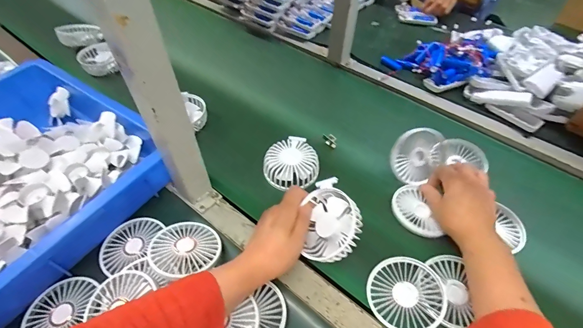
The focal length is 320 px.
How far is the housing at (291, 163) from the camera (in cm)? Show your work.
Edge pixels: (262, 163), (319, 163)
Physical span ≈ 9.2 cm
Span in the image = 319 − 262 = 57 px
Depth = focal length × physical span ÷ span in the image = 320 × 9.2 ÷ 57 = 51.6 cm
